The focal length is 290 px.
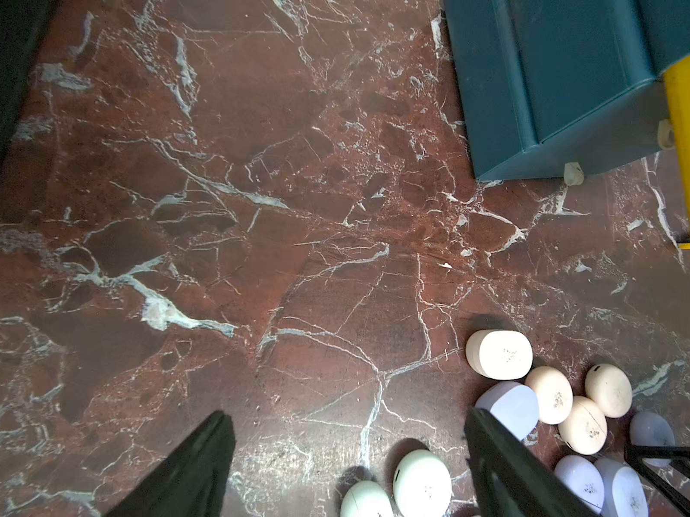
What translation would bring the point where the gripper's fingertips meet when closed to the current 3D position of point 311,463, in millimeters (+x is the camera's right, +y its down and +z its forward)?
(-28, 102, 136)

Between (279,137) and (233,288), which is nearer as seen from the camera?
(233,288)

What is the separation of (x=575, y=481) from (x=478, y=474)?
0.296m

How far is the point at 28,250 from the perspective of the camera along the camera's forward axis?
0.202 m

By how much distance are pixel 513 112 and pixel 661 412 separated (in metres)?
0.379

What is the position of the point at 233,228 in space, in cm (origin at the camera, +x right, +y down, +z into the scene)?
(-9.1, -2.3, 23.9)

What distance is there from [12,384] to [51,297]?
5.4 cm

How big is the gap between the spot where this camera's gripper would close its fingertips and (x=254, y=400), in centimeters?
15.8

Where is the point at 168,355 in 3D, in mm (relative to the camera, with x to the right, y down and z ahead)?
(-130, 67, 216)

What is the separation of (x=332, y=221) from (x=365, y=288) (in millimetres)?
64

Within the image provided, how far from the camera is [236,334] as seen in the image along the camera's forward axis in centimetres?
22.9

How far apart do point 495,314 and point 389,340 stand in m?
0.119

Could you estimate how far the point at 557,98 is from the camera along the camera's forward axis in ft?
0.708

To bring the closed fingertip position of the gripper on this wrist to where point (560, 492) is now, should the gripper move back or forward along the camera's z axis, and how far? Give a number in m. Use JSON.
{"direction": "back", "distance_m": 0.035}

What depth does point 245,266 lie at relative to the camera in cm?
23.8

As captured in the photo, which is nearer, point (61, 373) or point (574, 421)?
point (61, 373)

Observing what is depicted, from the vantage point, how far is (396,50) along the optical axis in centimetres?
30.4

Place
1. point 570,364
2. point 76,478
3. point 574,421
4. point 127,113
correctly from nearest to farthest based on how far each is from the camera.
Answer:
point 76,478 → point 127,113 → point 574,421 → point 570,364

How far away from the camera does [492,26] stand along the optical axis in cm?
26.2

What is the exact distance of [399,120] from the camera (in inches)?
11.59

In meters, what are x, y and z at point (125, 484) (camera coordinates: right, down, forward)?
(-0.150, 0.144, 0.199)

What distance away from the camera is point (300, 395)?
0.774 ft

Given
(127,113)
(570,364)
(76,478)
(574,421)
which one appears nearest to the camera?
(76,478)

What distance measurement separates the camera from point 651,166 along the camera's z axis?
1.283 ft

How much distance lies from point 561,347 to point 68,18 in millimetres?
529

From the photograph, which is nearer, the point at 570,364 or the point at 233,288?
the point at 233,288

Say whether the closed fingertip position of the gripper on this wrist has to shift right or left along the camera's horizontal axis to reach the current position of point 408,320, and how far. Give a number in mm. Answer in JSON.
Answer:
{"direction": "right", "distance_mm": 58}
